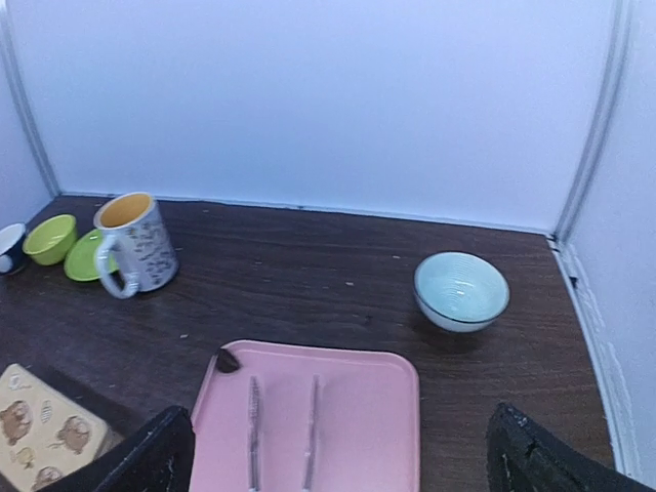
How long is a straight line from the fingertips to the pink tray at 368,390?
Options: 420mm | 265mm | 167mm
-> 265mm
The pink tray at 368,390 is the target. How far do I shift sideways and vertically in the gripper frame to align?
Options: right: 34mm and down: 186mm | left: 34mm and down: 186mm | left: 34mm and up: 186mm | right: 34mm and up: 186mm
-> right: 34mm and down: 186mm
